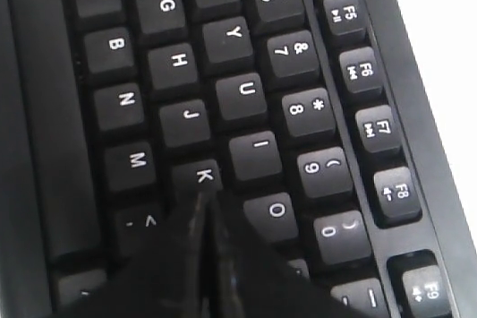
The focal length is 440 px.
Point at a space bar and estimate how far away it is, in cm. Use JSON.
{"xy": [70, 219], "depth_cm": 13.2}
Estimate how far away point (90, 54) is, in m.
0.14
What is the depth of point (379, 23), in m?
0.14
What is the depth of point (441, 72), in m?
0.16
